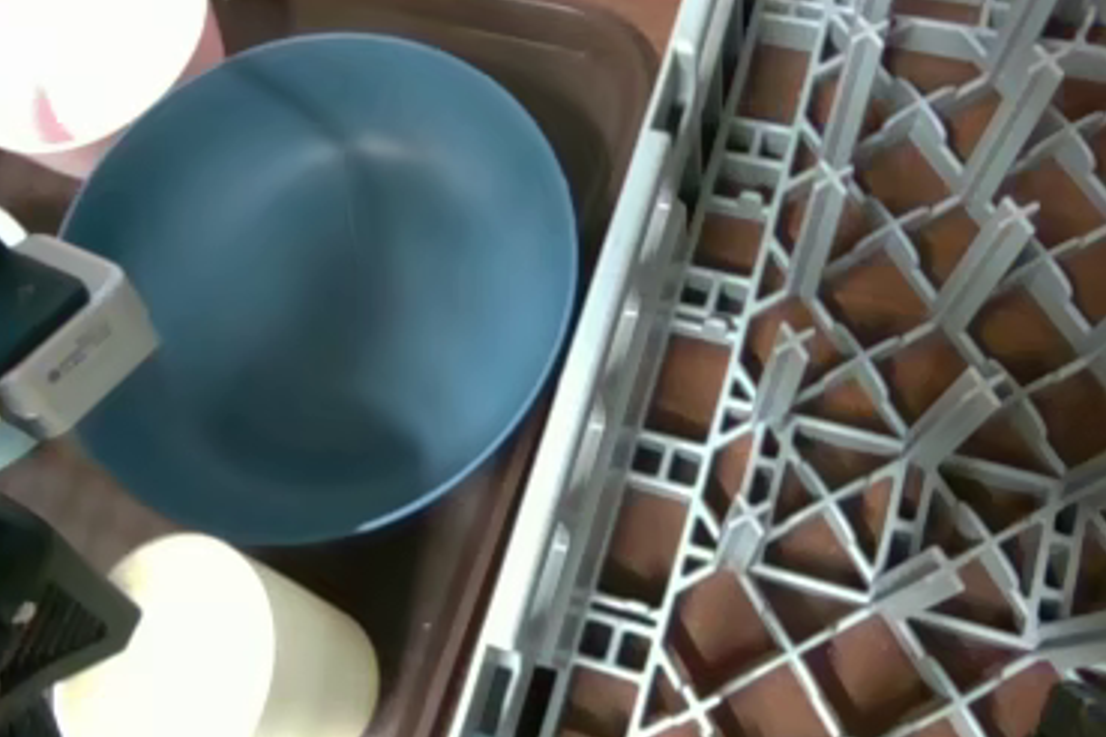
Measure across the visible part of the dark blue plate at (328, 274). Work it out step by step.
Physical span ≈ 19.8 cm
Opposite edges: (302, 36), (346, 537)
Apparent span = √((346 − 302)² + (537 − 36)²) = 503 px
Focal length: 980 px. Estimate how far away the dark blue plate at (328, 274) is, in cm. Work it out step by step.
Depth = focal length × physical span / apparent span = 980 × 19.8 / 503 = 38.6 cm
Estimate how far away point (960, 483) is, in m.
0.340
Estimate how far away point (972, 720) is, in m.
0.312
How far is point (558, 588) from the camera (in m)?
0.299
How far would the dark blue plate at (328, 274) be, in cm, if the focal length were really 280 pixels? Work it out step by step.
Depth = focal length × physical span / apparent span = 280 × 19.8 / 503 = 11.0 cm
